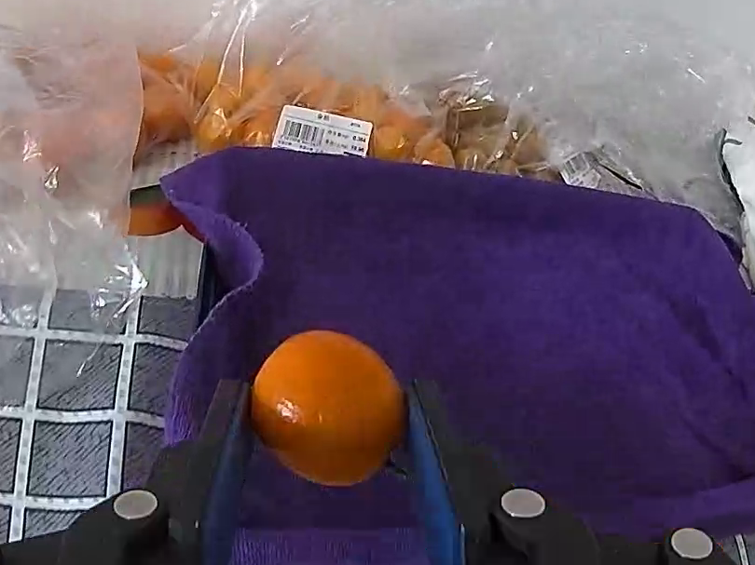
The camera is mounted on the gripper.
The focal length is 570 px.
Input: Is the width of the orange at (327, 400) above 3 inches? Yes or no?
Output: No
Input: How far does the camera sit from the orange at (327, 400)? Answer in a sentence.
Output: The camera depth at the orange at (327, 400) is 4.1 inches.
